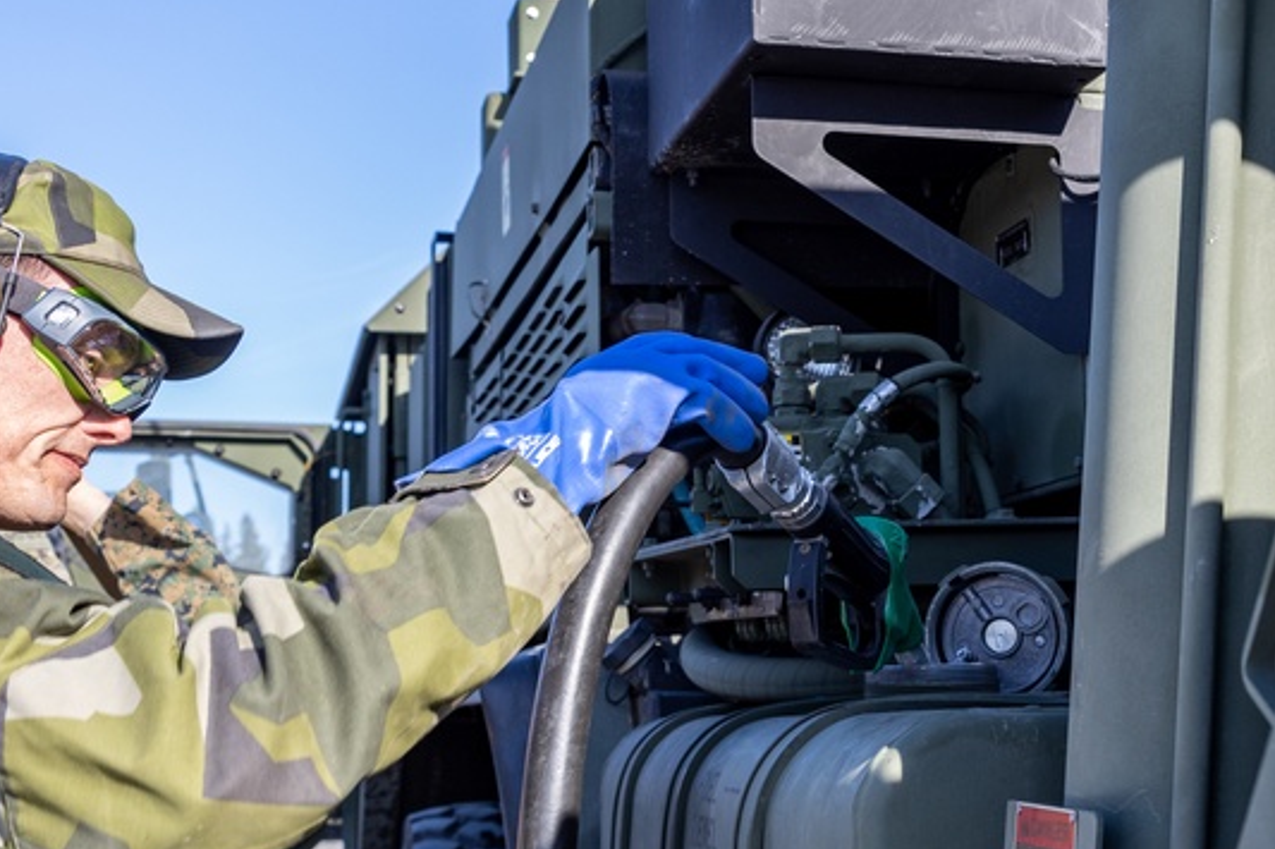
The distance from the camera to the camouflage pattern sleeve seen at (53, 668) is 1.61 metres.
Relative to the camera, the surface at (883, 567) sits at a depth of 2.15 metres.
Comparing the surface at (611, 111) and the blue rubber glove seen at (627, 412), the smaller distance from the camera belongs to the blue rubber glove seen at (627, 412).
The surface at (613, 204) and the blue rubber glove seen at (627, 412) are 0.76 metres apart.
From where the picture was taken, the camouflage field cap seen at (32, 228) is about 1.94 metres away.
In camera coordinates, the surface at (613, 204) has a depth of 2.65 metres.
